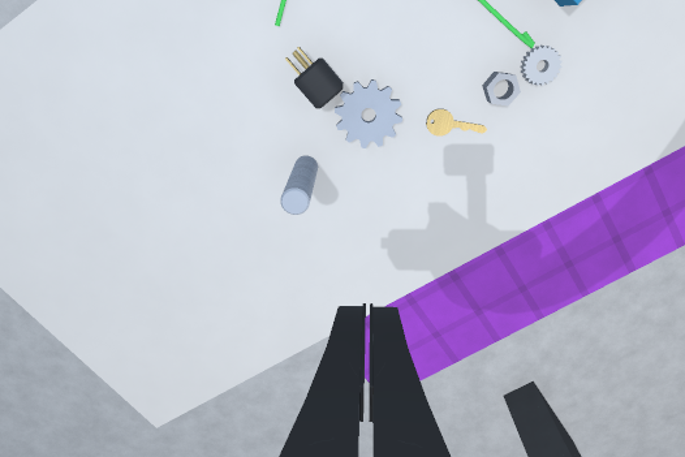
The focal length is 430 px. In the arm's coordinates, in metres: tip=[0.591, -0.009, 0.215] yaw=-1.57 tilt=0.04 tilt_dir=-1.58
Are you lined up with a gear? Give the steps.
Gear: at (363, 102)
Going straight down, the gripper lands at: (356, 106)
Error right in the image ~ 0.006 m
Error up in the image ~ 0.003 m
Image right, in the arm's axes = (cos(yaw), sin(yaw)) = (cos(-1.57), sin(-1.57)) = (0.001, -1.000)
Image up, in the arm's axes = (-sin(yaw), cos(yaw)) = (1.000, 0.001)
Move = error right * image right + error up * image up = 0.006 * (0.001, -1.000) + 0.003 * (1.000, 0.001) = (0.003, -0.006) m
New position = tip + move = (0.591, -0.009) + (0.003, -0.006) = (0.594, -0.015) m
Distance to move = sqrt(0.003**2 + (-0.006)**2) = 0.007 m
Lined up (within 0.02 m)? 0.007 < 0.02, so yes
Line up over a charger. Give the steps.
Charger: at (317, 80)
Going straight down, the gripper lands at: (356, 106)
Error right in the image ~ -0.031 m
Error up in the image ~ 0.024 m
Image right, in the arm's axes = (cos(yaw), sin(yaw)) = (cos(-1.57), sin(-1.57)) = (0.001, -1.000)
Image up, in the arm's axes = (-sin(yaw), cos(yaw)) = (1.000, 0.001)
Move = error right * image right + error up * image up = -0.031 * (0.001, -1.000) + 0.024 * (1.000, 0.001) = (0.024, 0.031) m
New position = tip + move = (0.591, -0.009) + (0.024, 0.031) = (0.615, 0.022) m
Distance to move = sqrt(0.024**2 + 0.031**2) = 0.039 m
Lined up to begin with (within 0.02 m)? 0.039 >= 0.02, so no
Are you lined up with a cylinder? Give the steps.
Cylinder: at (300, 185)
Going straight down, the gripper lands at: (356, 106)
Error right in the image ~ -0.042 m
Error up in the image ~ -0.047 m
Image right, in the arm's axes = (cos(yaw), sin(yaw)) = (cos(-1.57), sin(-1.57)) = (0.001, -1.000)
Image up, in the arm's axes = (-sin(yaw), cos(yaw)) = (1.000, 0.001)
Move = error right * image right + error up * image up = -0.042 * (0.001, -1.000) + (-0.047) * (1.000, 0.001) = (-0.047, 0.042) m
New position = tip + move = (0.591, -0.009) + (-0.047, 0.042) = (0.544, 0.033) m
Distance to move = sqrt((-0.047)**2 + 0.042**2) = 0.063 m
Lined up (within 0.02 m)? 0.063 >= 0.02, so no
